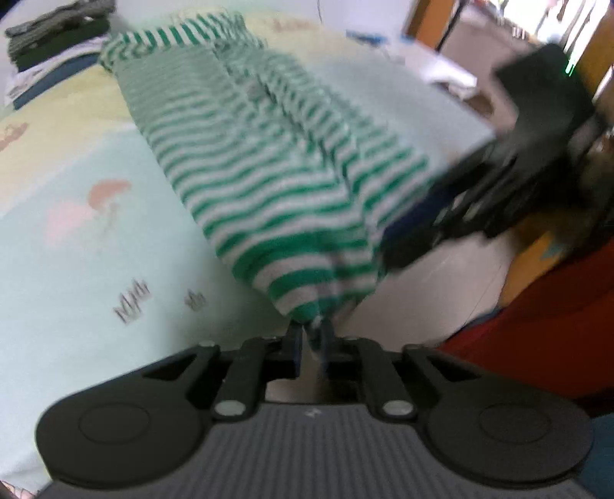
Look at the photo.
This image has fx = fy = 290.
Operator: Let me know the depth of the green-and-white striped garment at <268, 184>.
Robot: I'd say 22.0 centimeters.
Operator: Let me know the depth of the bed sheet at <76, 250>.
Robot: I'd say 17.4 centimeters.
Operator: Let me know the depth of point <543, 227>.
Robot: I'd say 17.3 centimeters.
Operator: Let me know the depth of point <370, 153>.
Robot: I'd say 26.1 centimeters.
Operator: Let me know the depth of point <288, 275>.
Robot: I'd say 18.1 centimeters.
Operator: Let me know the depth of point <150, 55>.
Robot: I'd say 28.5 centimeters.
